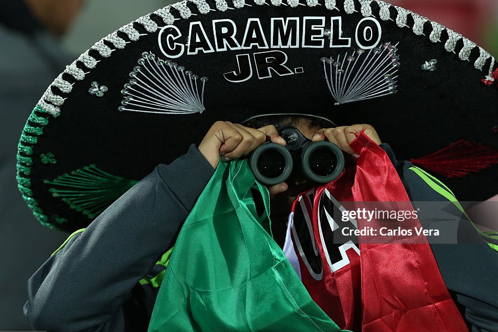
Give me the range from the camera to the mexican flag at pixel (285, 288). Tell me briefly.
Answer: Roughly 1.096 meters from the viewpoint.
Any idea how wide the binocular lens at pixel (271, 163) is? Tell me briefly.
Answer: That'd be about 0.053 meters.
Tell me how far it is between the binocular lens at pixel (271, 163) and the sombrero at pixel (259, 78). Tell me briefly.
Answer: That's roughly 0.111 meters.
